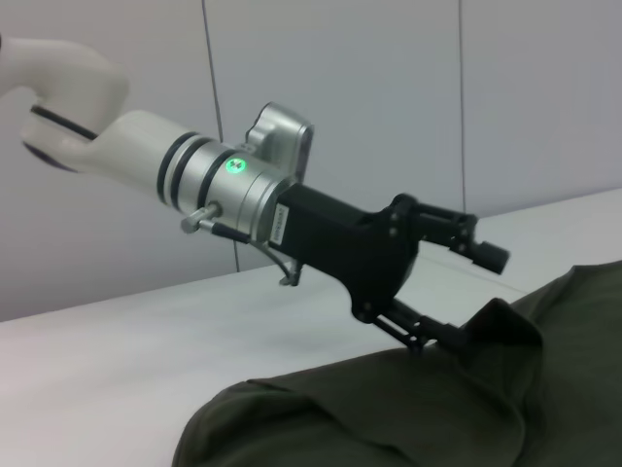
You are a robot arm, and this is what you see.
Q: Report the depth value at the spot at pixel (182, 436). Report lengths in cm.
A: 40.4
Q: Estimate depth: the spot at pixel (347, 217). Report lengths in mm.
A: 425
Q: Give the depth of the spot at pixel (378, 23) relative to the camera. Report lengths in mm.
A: 873
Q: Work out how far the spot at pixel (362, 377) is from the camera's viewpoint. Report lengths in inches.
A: 18.0
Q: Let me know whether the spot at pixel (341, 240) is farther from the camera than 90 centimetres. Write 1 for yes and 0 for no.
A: 0
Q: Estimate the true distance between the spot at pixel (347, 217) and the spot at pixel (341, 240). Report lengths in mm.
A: 18
